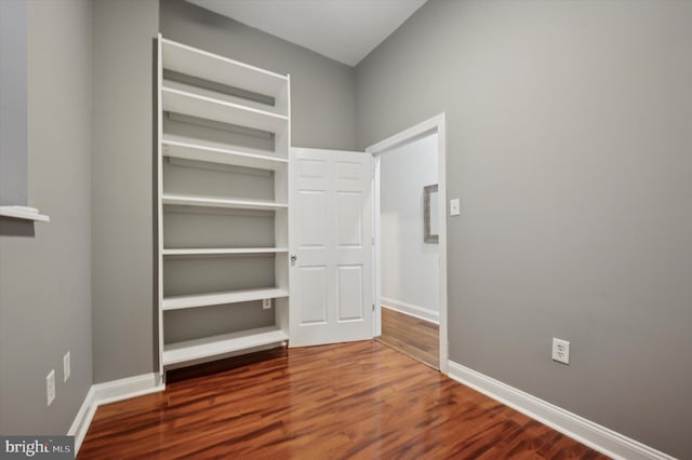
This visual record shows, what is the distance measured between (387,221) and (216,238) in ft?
9.23

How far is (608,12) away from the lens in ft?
4.84

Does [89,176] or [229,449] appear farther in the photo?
[89,176]

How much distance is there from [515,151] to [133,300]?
268cm

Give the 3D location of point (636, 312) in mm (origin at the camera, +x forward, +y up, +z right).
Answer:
(1384, -391, 1372)

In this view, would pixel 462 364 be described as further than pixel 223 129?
No

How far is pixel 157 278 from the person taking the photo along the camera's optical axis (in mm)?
2033

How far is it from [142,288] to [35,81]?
128 cm

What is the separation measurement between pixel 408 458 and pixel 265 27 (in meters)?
3.56

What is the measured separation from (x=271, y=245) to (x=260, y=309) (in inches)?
24.4

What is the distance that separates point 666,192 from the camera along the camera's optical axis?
51.1 inches

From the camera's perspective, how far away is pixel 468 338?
2.15 metres

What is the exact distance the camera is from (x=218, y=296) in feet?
7.87

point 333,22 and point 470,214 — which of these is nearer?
point 470,214

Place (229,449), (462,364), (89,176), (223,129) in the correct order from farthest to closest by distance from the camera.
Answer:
(223,129) → (462,364) → (89,176) → (229,449)

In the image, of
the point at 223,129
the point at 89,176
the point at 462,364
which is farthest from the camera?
the point at 223,129

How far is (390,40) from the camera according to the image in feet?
9.68

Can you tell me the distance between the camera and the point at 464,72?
220 cm

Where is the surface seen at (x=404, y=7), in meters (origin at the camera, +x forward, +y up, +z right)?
(2.59, 1.97, 0.52)

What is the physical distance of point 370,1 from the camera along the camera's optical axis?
8.27 ft

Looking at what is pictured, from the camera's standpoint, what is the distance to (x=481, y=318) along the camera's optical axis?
207cm

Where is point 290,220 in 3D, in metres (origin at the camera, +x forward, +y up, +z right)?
(2.65, 0.08, -0.50)

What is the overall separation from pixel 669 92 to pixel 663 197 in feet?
1.51
